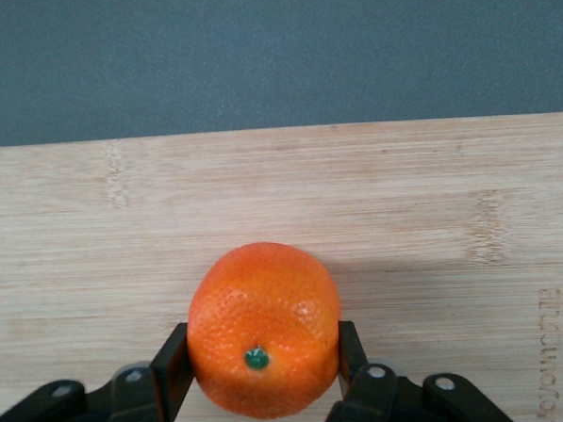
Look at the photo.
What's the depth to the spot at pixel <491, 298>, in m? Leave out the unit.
0.176
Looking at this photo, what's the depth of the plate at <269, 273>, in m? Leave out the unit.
not visible
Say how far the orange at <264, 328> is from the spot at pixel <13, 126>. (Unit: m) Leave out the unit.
0.180
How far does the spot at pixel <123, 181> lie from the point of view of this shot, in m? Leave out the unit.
0.186
